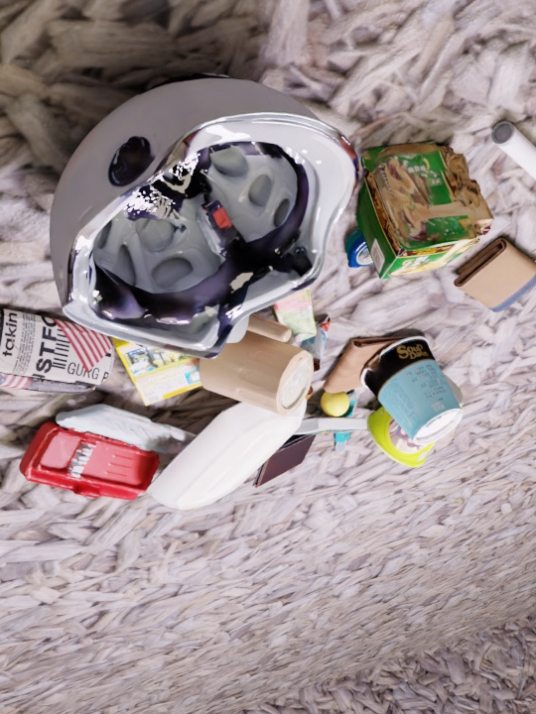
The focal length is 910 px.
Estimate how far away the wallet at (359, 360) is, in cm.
125.7
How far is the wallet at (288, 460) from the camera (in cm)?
136.4
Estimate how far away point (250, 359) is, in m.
0.978
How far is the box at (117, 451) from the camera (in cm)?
113.1
